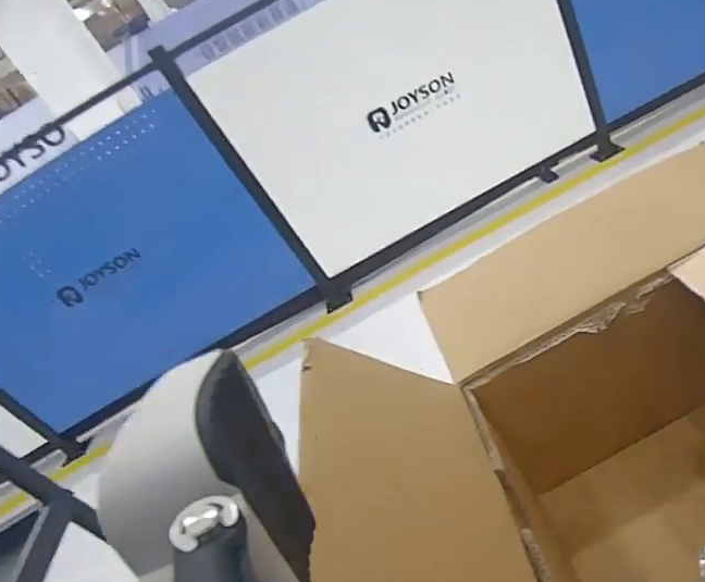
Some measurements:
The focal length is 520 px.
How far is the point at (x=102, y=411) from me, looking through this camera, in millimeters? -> 2639 mm.
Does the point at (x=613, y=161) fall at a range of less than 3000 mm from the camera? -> Yes.
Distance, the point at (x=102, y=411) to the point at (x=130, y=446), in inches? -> 111.0 in.
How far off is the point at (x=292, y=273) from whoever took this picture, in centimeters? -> 247.8 cm.
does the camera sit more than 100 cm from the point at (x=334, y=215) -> Yes.
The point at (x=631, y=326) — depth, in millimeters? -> 366 mm.
